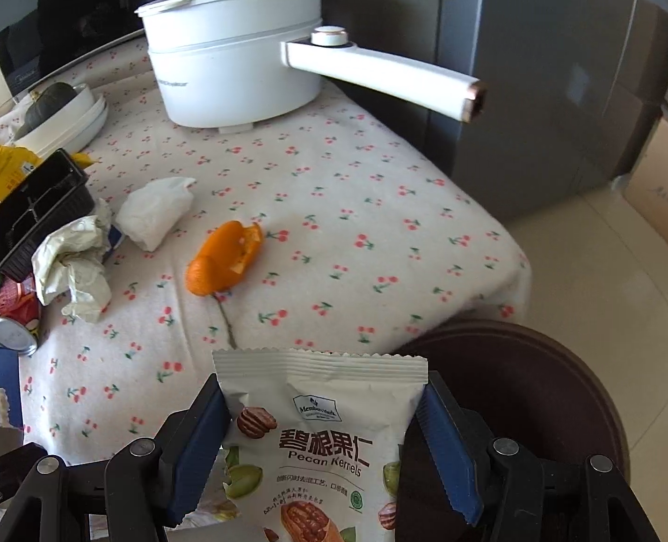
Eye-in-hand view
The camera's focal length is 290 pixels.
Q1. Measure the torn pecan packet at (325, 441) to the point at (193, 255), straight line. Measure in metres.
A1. 0.176 meters

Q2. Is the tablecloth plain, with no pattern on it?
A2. No, it has a cherry print

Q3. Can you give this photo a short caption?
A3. Gripper holding a snack packet by a cluttered table

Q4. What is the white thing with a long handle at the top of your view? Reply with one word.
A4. Pot

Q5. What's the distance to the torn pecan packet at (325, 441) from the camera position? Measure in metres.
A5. 0.104 meters

